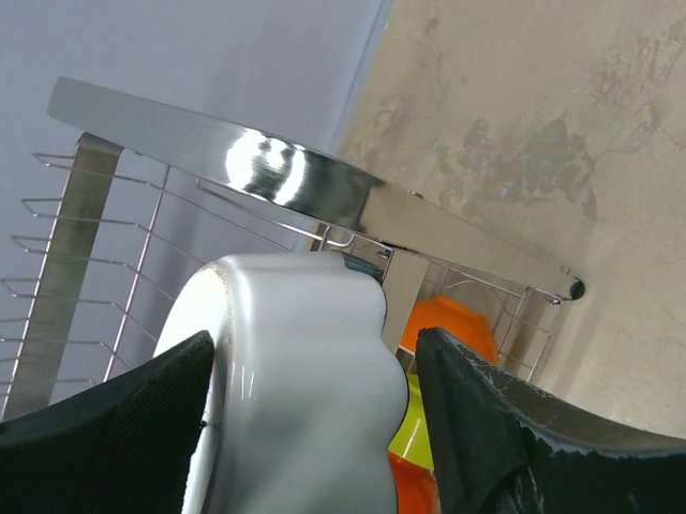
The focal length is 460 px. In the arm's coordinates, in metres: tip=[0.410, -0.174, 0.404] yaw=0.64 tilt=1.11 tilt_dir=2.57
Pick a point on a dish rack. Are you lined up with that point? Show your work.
Dish rack: pixel (120, 259)
Where the gripper would land if lowered straight down: (322, 339)
Error right in the image: about -0.401 m
Error up in the image: about 0.086 m
Image right, in the arm's axes = (cos(yaw), sin(yaw)) = (cos(0.64), sin(0.64)) = (0.802, 0.597)
Image up, in the arm's axes = (-sin(yaw), cos(yaw)) = (-0.597, 0.802)
Move = error right * image right + error up * image up = -0.401 * (0.802, 0.597) + 0.086 * (-0.597, 0.802) = (-0.373, -0.170) m
New position = tip + move = (0.410, -0.174) + (-0.373, -0.170) = (0.037, -0.344) m
Length of the move = sqrt((-0.373)^2 + (-0.170)^2) = 0.410 m
Lined up (within 0.02 m)? 0.410 >= 0.02, so no
